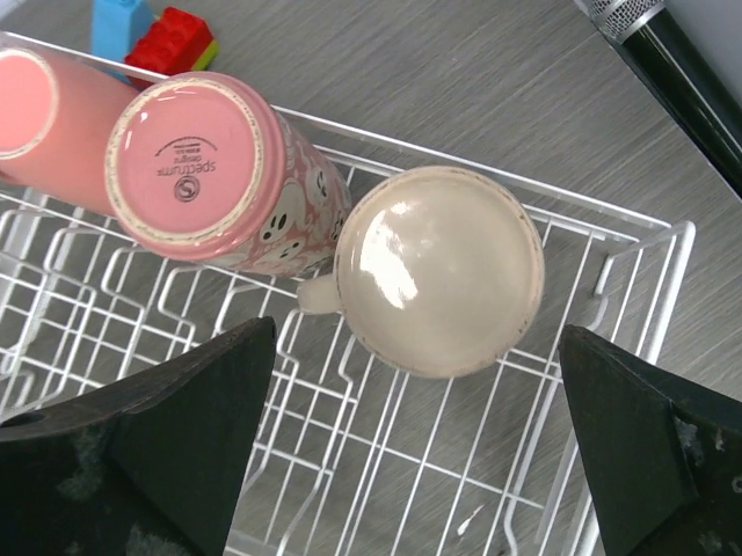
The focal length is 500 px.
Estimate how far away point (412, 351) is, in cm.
17.5
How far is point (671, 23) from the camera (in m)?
0.351
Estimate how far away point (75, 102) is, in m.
0.250
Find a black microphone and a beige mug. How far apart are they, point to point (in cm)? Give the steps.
Black microphone: at (707, 116), depth ≈ 35.4 cm
Beige mug: at (441, 266), depth ≈ 17.3 cm
Gap across the image ≈ 22.6 cm
Depth gap = 35.4 - 17.3 = 18.1 cm
Straight-line distance = √(gap across the image² + depth gap²) = √(22.6² + 18.1²) = 29.0 cm
